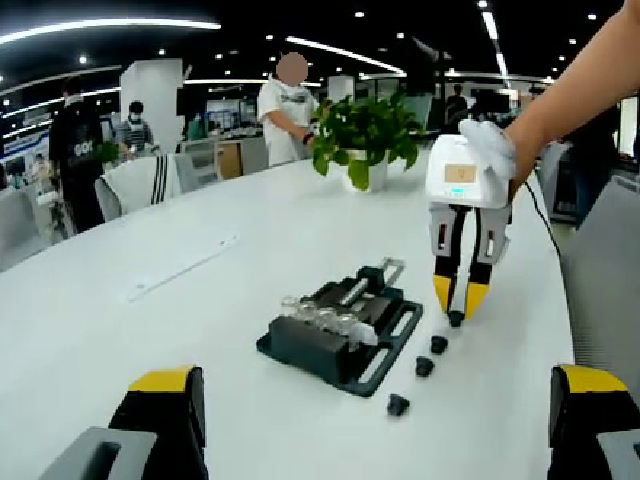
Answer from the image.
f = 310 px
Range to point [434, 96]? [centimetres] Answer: Approximately 190.0 centimetres
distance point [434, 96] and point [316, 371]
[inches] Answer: Approximately 84.2 inches
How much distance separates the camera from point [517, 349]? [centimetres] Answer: Approximately 26.0 centimetres
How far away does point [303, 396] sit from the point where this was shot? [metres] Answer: Approximately 0.252 metres
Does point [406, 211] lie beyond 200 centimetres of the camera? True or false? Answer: False
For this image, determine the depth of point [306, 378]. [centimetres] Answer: Approximately 27.1 centimetres
